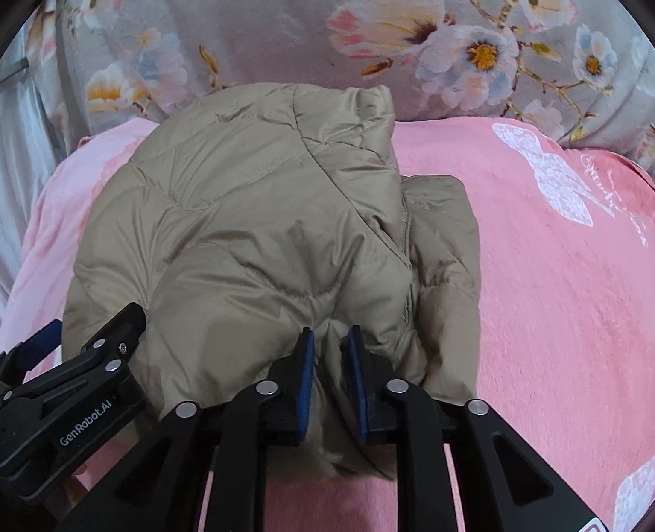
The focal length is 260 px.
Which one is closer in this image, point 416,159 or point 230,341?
point 230,341

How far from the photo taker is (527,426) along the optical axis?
0.113 m

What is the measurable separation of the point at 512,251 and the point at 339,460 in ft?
0.762

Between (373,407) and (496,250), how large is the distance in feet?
0.705

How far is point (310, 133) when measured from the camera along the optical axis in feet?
0.529

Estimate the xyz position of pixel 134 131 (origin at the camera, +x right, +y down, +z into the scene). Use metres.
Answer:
(-0.411, -0.288, 0.394)

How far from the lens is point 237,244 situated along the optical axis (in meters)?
0.124

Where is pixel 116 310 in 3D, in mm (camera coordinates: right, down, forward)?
(-124, 26, 117)

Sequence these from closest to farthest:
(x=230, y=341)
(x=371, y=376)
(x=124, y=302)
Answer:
(x=371, y=376) < (x=230, y=341) < (x=124, y=302)

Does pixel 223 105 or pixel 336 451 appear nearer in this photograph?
pixel 336 451

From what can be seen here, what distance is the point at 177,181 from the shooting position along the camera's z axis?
152mm

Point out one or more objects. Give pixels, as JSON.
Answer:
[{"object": "pink blanket", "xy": [564, 284]}]

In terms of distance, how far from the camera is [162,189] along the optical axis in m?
0.151

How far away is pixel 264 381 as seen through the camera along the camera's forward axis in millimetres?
76

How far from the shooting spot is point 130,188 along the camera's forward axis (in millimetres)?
147

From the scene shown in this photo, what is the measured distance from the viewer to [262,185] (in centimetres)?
14.3

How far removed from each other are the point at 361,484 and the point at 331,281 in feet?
0.386

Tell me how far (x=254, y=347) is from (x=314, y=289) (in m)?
0.039
